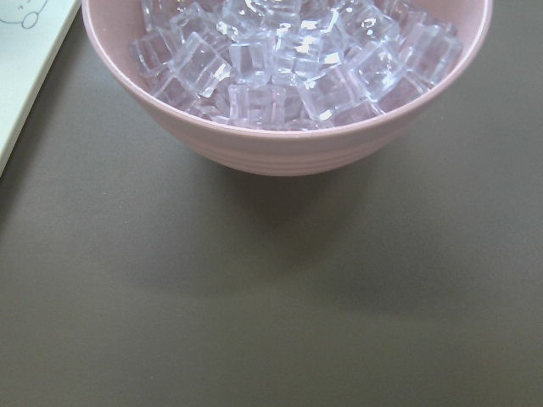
Estimate depth: the point at (445, 234). Report lengths in millimeters. Leave out the unit.
241
Does the gap between the lens and the point at (130, 22) exceed 100 mm?
yep
Give me the range from the camera to the point at (7, 267). Report lengths in millimeters. Leave out the unit.
235
How much distance separates the camera from the point at (354, 297)? Report lengths in millimeters. Leave out the unit.
226
Tell me how far into the scene the point at (300, 186) sits, measured from the camera. Report lengths in millimeters. Leave out the unit.
255
what depth is the point at (441, 219) at
Report lengths in millimeters. Leave out the unit.
245
what depth is the point at (525, 264) at
Report lengths in millimeters. Leave out the unit.
233
Please estimate how far the point at (7, 267) lies from the point at (445, 234). Report lengths in millimeters. Leave out the unit.
265
